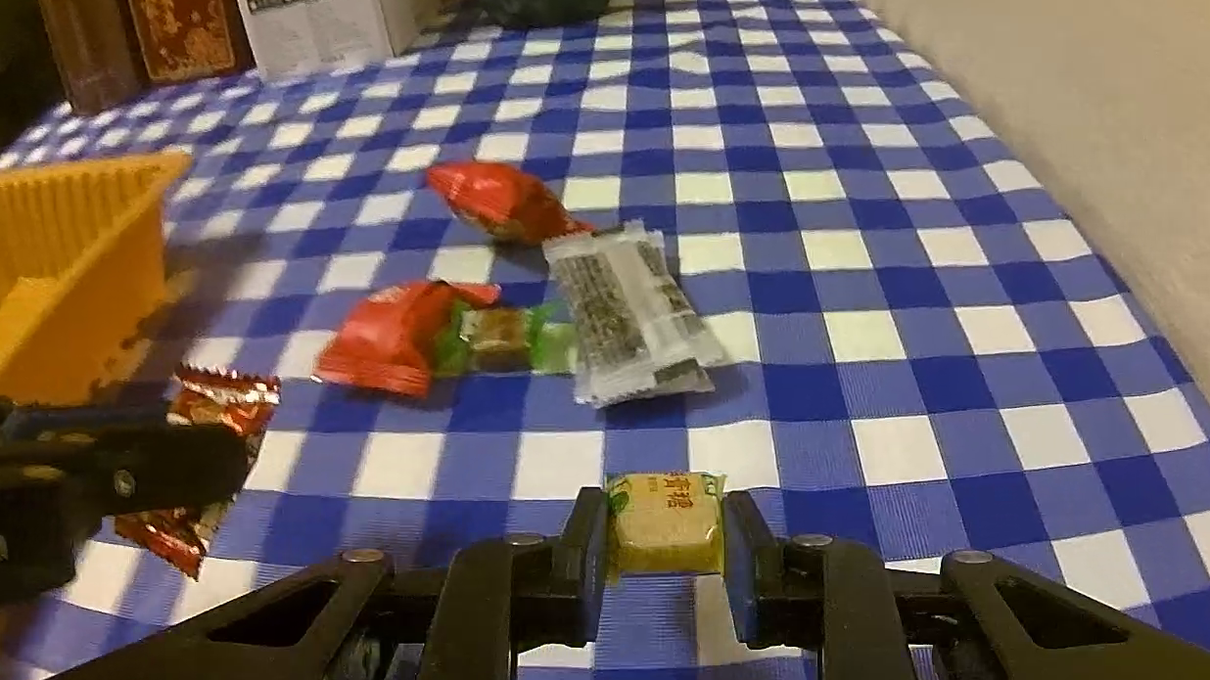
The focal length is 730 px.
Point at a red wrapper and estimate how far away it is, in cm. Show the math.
Position in the image: (499, 201)
Edges: (490, 233), (525, 173)
Size in the image = sqrt((525 - 490)^2 + (233 - 173)^2) = 69 px
Physical size: about 2.9 cm
Depth = focal length * physical size / size in the image = 730 * 2.9 / 69 = 30.7 cm
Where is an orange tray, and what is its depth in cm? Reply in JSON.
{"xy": [37, 236], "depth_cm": 31.8}
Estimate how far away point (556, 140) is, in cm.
40.1
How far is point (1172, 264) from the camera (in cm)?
25.5
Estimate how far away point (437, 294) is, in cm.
26.5
